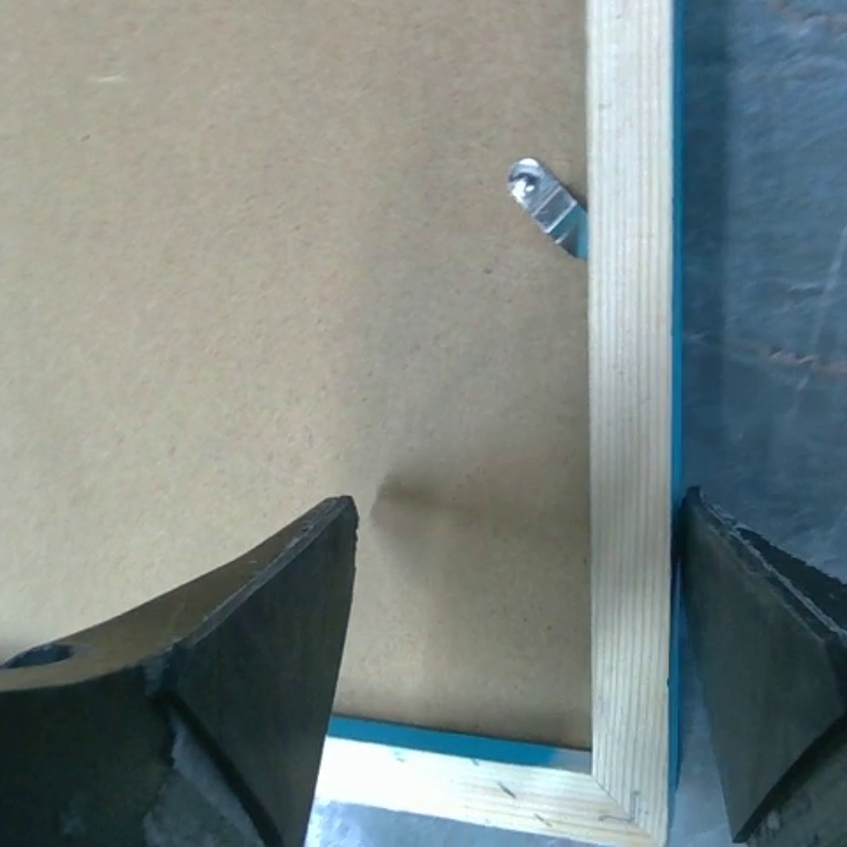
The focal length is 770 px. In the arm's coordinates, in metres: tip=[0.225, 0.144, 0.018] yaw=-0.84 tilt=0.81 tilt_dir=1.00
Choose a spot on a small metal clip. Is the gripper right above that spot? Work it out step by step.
Small metal clip: at (535, 186)
Going straight down, the gripper lands at: (531, 499)
Offset right in the picture ≈ 0.001 m
Offset up in the picture ≈ 0.064 m
Picture right, in the arm's axes = (cos(yaw), sin(yaw)) = (cos(-0.84), sin(-0.84)) = (0.667, -0.745)
Picture up, in the arm's axes = (-sin(yaw), cos(yaw)) = (0.745, 0.667)
Move = offset right × picture right + offset up × picture up = 0.001 × (0.667, -0.745) + 0.064 × (0.745, 0.667) = (0.048, 0.042) m
Target = tip + move = (0.225, 0.144) + (0.048, 0.042) = (0.273, 0.186) m
Length of the move = √(0.048² + 0.042²) = 0.064 m
Lined up (within 0.02 m)? 0.064 ≥ 0.02, so no
